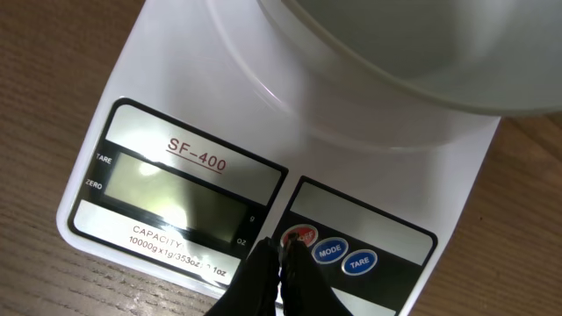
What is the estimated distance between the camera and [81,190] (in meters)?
0.10

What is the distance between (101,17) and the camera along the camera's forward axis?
11.9 cm

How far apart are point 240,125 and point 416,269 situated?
0.321 ft

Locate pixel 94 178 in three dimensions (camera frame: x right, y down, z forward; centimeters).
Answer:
(-7.0, 0.7, 10.4)

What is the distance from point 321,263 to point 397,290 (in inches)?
1.46

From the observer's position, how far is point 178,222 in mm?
110

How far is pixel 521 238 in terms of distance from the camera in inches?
6.08

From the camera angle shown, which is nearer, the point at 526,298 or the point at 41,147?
the point at 41,147

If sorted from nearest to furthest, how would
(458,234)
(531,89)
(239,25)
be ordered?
1. (531,89)
2. (239,25)
3. (458,234)

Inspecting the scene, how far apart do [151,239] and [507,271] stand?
0.18 metres

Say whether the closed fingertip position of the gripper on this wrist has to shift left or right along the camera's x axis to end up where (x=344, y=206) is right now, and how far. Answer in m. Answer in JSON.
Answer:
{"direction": "right", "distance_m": 0.026}

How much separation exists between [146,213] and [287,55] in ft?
0.26

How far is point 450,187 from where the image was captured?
122 millimetres

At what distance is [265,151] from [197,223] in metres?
0.04

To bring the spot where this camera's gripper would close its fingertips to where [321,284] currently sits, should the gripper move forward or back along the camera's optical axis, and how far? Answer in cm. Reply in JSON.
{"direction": "back", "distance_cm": 2.8}

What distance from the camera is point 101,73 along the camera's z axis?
0.392ft

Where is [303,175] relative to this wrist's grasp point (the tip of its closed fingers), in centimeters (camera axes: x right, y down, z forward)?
(0.9, -2.7, 1.8)

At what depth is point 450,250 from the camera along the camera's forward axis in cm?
14.8

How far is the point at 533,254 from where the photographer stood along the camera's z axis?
156mm

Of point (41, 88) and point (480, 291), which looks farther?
point (480, 291)

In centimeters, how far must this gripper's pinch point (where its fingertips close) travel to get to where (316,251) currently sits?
2.8

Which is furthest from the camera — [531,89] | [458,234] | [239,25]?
[458,234]

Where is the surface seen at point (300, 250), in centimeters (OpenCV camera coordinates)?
(0.5, 2.8, 8.6)

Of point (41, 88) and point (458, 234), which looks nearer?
point (41, 88)

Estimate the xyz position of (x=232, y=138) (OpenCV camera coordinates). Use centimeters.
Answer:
(-1.9, -0.8, 10.8)

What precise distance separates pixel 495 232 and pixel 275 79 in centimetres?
14.3

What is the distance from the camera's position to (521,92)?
0.210 feet
